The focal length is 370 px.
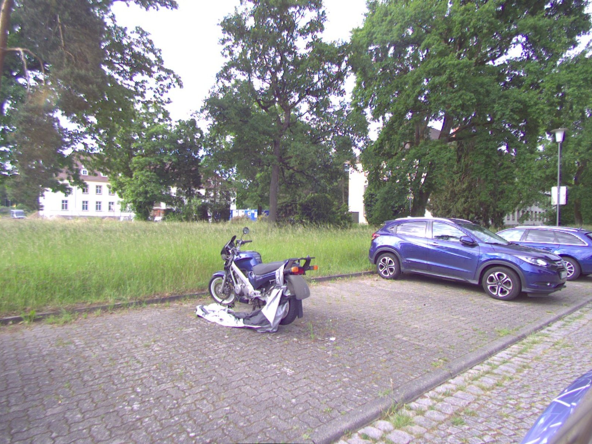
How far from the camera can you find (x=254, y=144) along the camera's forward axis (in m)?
25.1

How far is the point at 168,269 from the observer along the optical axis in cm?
686

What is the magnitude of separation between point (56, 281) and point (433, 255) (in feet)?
25.1

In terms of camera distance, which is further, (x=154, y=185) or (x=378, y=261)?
(x=154, y=185)

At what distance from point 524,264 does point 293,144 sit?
15815mm

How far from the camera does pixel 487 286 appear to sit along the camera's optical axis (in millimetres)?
7927

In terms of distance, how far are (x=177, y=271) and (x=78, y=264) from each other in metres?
1.78

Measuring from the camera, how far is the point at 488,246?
26.4 feet

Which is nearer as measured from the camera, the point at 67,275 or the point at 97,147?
the point at 67,275

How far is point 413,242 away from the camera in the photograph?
359 inches

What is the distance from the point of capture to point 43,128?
1613 centimetres

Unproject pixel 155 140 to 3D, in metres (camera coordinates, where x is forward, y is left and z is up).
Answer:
(45.93, 18.09, 10.07)

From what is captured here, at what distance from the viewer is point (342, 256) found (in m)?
10.7

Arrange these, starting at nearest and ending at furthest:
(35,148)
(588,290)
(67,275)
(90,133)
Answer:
(67,275) < (588,290) < (35,148) < (90,133)

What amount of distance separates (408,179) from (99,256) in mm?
23690

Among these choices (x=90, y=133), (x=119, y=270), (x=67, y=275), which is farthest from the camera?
(x=90, y=133)

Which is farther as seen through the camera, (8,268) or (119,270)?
(119,270)

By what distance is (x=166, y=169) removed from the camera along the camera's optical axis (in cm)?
5220

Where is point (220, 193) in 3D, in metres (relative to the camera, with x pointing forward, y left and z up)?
(47.56, 9.89, 3.59)

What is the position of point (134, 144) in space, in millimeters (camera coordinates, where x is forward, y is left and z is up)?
(45372, 20511, 9562)

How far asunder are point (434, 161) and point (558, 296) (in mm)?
19166

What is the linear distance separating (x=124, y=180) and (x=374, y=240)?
42164mm

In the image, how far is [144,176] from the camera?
4448cm
